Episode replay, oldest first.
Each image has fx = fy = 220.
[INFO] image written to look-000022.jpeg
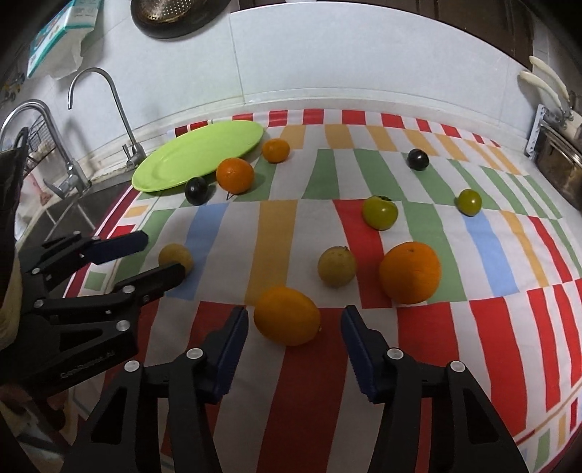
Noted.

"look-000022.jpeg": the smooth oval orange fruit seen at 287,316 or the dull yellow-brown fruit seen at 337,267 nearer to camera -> The smooth oval orange fruit
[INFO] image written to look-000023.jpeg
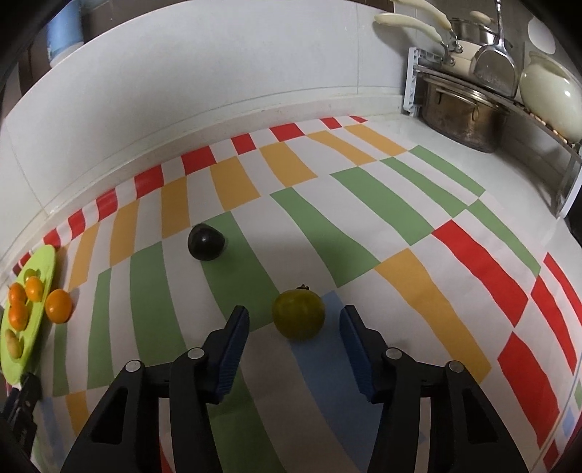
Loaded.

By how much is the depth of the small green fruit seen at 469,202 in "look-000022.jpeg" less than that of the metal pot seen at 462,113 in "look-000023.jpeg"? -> 3.5 inches
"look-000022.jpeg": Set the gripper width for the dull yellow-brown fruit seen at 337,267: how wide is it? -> 1.0 inches
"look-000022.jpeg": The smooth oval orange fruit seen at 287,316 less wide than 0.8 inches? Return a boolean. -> False
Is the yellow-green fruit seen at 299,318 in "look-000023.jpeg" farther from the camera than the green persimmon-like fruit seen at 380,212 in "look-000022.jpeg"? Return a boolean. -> False
